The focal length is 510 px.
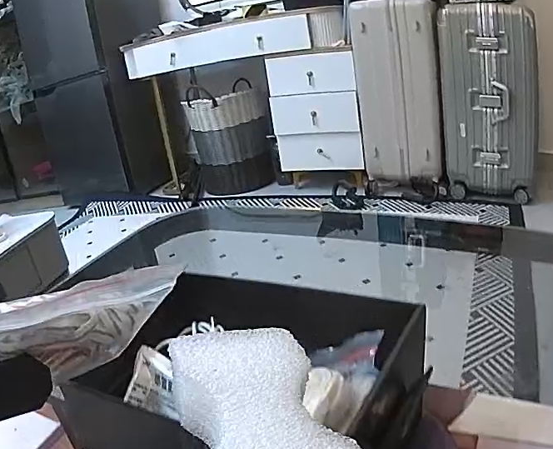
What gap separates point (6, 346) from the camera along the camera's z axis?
5.95 inches

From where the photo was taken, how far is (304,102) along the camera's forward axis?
6.389 feet

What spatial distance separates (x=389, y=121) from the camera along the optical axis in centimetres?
184.3

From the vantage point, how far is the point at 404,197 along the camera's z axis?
1894mm

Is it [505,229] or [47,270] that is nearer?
[505,229]

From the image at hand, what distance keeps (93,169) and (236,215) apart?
1.968m

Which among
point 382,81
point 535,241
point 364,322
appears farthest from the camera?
point 382,81

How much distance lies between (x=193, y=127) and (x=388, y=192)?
0.869 metres

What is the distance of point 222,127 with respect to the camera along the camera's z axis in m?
2.097

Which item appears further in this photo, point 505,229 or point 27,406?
point 505,229

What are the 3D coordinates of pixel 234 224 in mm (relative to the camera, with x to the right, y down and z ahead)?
(-51, -1, 626)

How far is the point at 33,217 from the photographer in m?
1.200

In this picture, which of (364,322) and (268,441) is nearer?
(268,441)

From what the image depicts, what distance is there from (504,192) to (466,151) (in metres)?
0.202

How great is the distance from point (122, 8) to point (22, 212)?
124.4 centimetres

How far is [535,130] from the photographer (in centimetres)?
163.1

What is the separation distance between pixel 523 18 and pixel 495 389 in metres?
1.590

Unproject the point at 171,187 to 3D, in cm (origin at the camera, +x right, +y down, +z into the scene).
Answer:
(-50.4, -19.3, 244.5)

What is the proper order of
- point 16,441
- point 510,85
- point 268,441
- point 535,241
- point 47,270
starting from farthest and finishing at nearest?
point 510,85
point 47,270
point 535,241
point 16,441
point 268,441

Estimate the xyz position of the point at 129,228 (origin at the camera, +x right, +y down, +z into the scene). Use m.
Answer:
(-0.598, 0.000, 2.045)

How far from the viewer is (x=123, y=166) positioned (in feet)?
7.591

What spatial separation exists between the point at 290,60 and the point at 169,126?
0.751m

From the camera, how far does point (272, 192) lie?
2.150m
